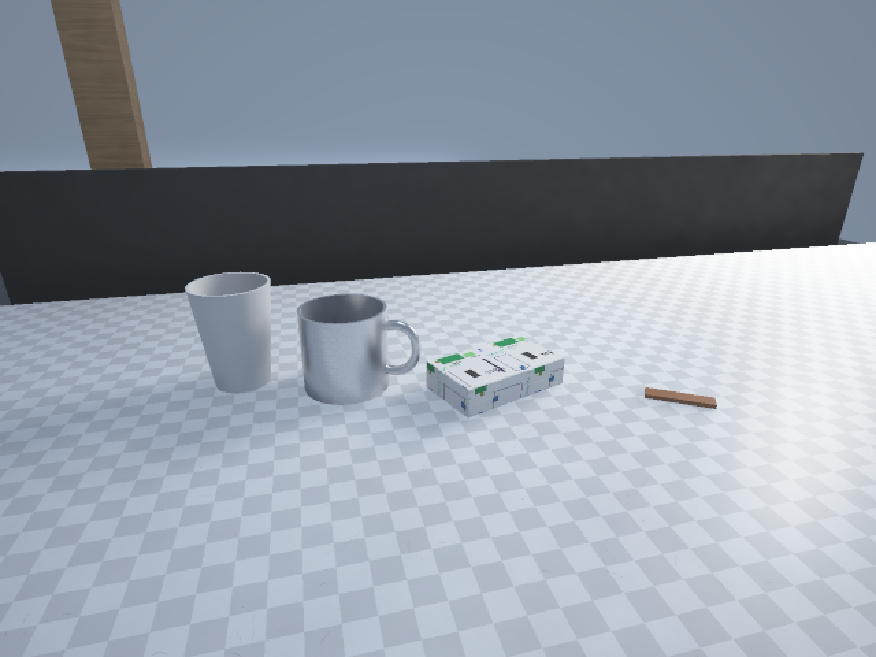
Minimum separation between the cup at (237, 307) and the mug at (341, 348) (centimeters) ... 3.1 cm
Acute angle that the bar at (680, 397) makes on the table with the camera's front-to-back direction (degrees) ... 71°
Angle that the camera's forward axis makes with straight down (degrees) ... 68°
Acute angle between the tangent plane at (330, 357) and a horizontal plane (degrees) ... 90°
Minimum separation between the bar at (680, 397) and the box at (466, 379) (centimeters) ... 8.4 cm
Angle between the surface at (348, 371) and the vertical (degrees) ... 0°
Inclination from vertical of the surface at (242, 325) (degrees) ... 6°
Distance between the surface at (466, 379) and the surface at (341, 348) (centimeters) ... 12.4 cm
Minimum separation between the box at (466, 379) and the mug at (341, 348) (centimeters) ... 0.9 cm
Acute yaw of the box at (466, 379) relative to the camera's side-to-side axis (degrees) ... 34°
